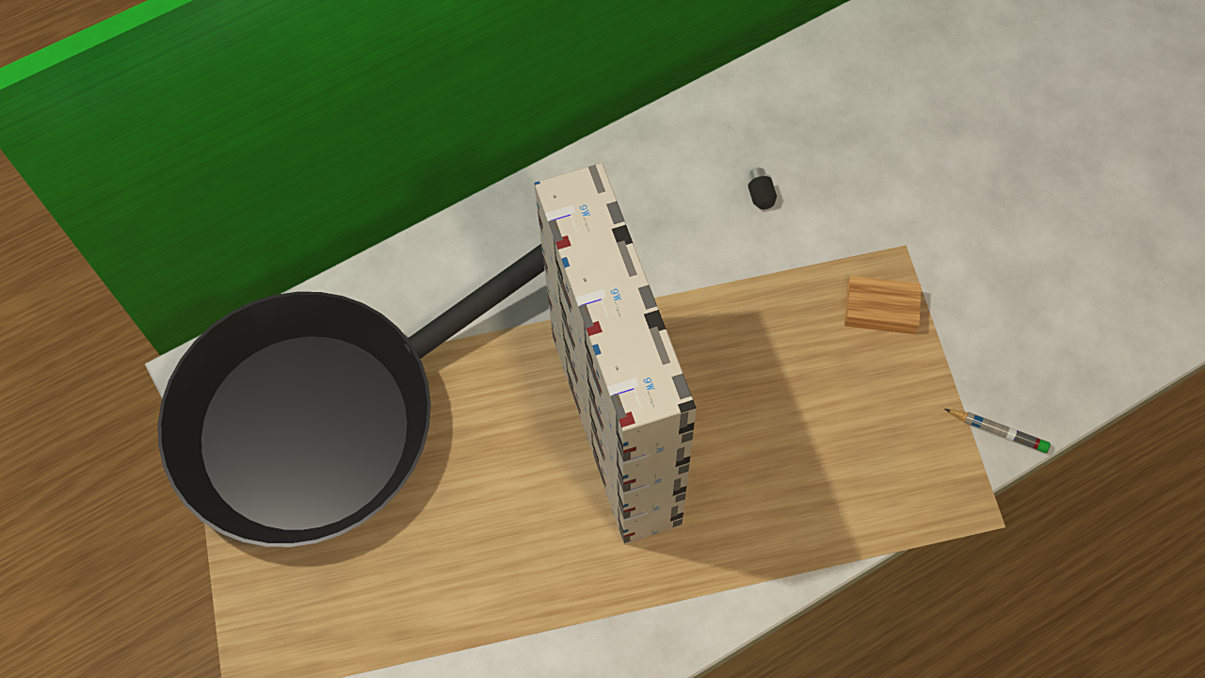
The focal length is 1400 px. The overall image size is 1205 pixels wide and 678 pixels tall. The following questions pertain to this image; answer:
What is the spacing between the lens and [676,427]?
992 millimetres

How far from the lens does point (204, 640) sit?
203.3 centimetres

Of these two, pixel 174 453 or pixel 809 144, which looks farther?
pixel 809 144

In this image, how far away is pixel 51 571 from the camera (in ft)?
6.82

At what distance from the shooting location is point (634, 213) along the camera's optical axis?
136.0 centimetres

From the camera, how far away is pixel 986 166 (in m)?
1.38

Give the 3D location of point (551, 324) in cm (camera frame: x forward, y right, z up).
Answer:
(127.8, -4.7, 1.3)

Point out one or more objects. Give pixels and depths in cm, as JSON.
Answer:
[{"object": "box", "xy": [616, 352], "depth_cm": 98.8}, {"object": "plug", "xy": [762, 188], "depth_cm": 134.2}]

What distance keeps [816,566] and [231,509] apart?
51.5cm

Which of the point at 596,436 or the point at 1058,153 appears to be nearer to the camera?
the point at 596,436

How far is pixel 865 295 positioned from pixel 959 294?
0.314 ft

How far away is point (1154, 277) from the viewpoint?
1323 mm

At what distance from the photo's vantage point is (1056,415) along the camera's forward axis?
1268 mm

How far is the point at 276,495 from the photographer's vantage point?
1245mm

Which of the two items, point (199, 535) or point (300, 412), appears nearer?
point (300, 412)

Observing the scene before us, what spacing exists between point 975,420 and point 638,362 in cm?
41.5

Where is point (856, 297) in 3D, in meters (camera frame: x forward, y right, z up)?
(1.295, 0.234, 0.039)

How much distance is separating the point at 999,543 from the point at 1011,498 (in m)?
0.07
